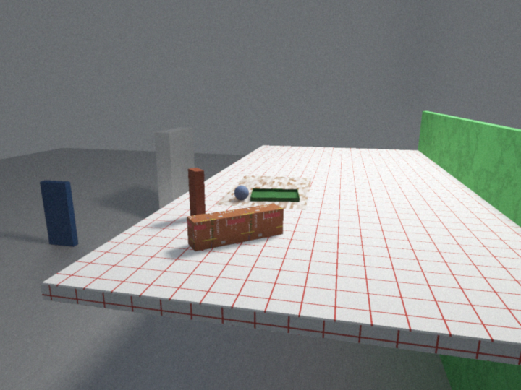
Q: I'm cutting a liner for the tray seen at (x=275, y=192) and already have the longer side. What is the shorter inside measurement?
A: 0.095 meters
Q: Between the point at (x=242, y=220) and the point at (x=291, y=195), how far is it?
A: 0.361 meters
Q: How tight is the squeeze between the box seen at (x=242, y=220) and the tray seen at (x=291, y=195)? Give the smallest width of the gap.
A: 0.199 meters
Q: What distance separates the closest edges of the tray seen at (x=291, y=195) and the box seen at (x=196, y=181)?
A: 0.162 meters
